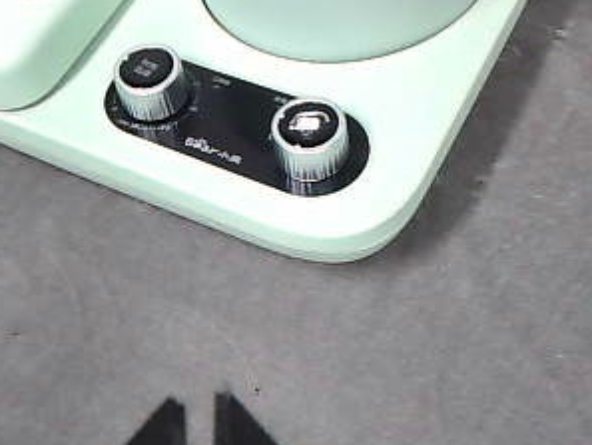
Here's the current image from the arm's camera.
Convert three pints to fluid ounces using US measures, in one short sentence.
Three US pints equal 48 US fluid ounces.
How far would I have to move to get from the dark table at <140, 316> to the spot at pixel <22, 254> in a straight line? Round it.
0.08 meters
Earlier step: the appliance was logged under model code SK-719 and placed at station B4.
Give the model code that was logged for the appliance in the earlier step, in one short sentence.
The appliance was logged under model code SK-719.
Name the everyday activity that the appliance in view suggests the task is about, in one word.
Cooking
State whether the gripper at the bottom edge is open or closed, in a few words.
Slightly open
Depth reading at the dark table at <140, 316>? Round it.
0.43 meters
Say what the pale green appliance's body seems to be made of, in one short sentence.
The appliance's body seems to be made of smooth plastic.
